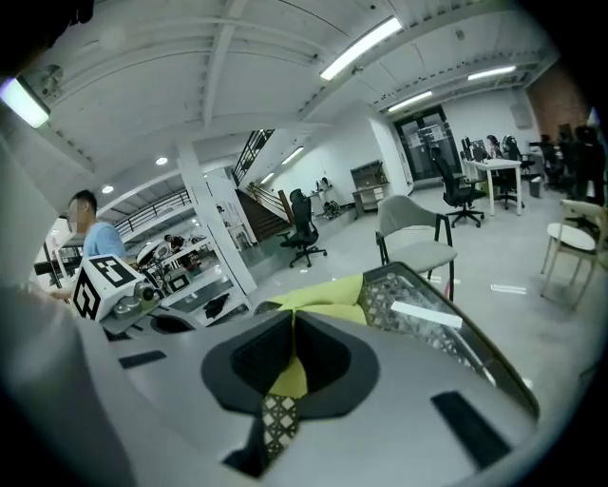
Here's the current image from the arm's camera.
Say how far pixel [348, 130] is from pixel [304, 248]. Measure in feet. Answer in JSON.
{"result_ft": 11.0}
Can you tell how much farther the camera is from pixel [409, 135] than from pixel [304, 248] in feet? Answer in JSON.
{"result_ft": 3.9}
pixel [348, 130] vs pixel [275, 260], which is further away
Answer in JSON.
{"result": "pixel [348, 130]"}
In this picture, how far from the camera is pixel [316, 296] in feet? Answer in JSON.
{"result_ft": 1.7}
